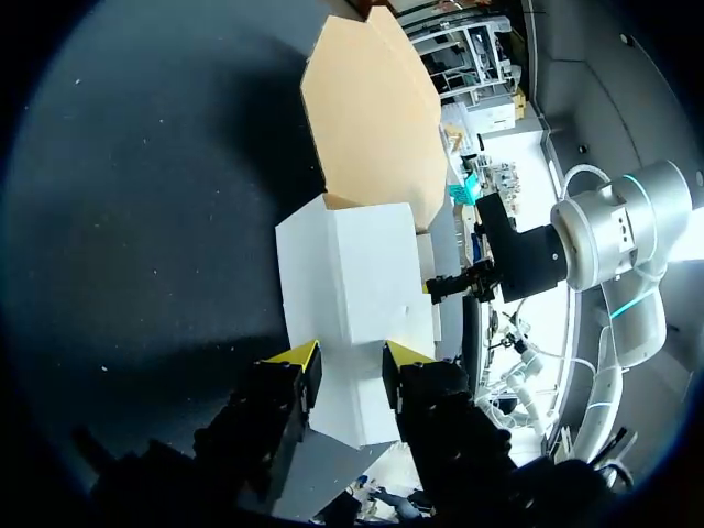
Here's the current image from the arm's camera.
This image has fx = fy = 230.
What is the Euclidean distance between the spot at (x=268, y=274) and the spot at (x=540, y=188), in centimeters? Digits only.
548
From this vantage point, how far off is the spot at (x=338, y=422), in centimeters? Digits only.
11
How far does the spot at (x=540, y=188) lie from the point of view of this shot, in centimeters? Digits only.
357
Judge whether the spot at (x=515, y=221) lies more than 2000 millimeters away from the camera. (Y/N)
Y.
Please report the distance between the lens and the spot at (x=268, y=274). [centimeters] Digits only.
13
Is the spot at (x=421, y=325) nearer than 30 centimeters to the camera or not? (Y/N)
Y.
